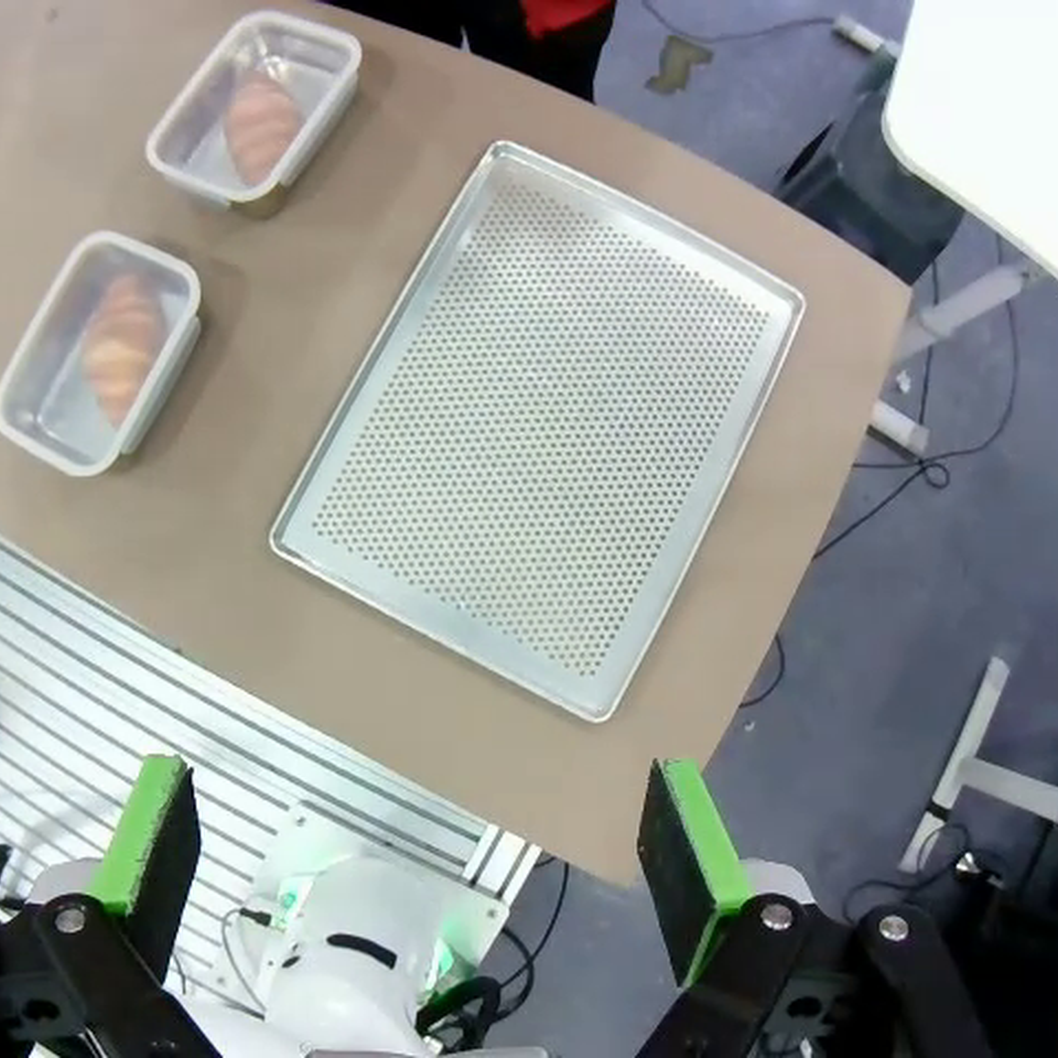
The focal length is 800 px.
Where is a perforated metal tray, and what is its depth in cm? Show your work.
Position in the image: (512, 486)
Endpoints: (379, 336), (710, 513)
Size in pixels = sqrt((710 - 379)^2 + (513 - 336)^2) = 375 px
True size: about 30.5 cm
Distance from the camera = focal length * true size / size in pixels = 800 * 30.5 / 375 = 65.1 cm
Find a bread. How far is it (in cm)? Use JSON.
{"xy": [261, 115], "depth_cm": 65.8}
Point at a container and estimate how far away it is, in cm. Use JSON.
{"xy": [305, 56], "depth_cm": 63.9}
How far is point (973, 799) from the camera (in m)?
1.405
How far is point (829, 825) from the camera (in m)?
1.420
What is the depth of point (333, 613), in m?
0.635
